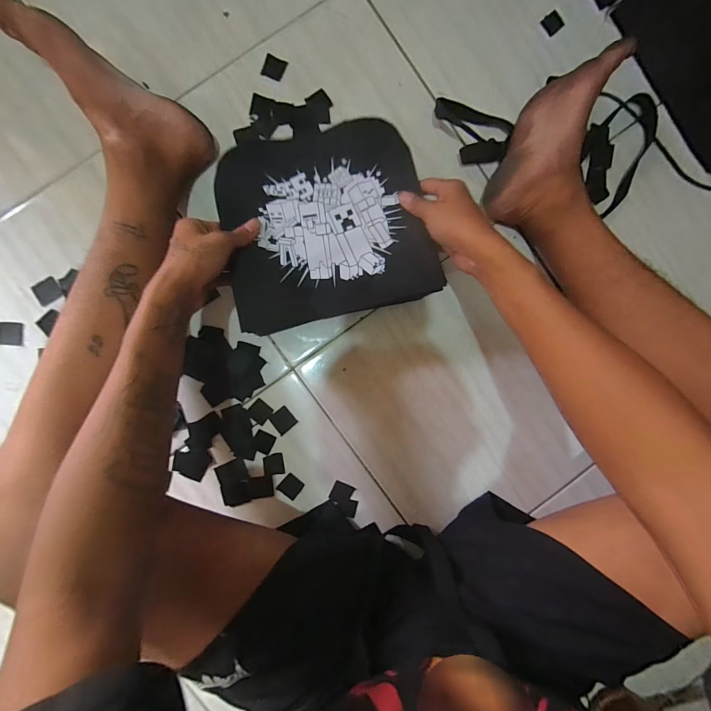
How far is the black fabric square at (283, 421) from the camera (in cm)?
49.6
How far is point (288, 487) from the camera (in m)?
0.496
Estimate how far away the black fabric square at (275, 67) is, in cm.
47.9
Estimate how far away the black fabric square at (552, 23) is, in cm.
50.5
